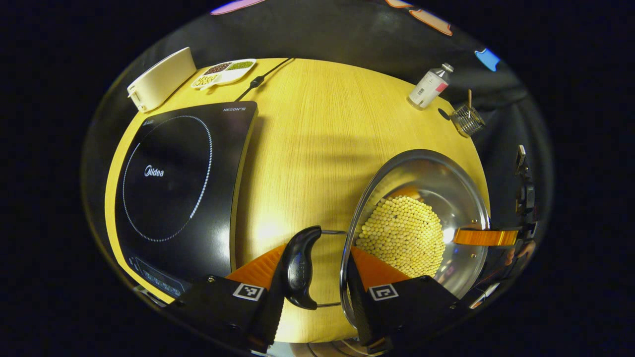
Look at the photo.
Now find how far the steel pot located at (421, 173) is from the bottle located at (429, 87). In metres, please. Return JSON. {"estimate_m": 0.256}
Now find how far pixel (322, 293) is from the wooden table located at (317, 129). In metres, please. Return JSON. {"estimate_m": 0.270}
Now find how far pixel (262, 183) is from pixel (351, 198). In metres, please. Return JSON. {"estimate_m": 0.120}
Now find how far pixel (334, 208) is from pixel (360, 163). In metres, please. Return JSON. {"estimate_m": 0.086}
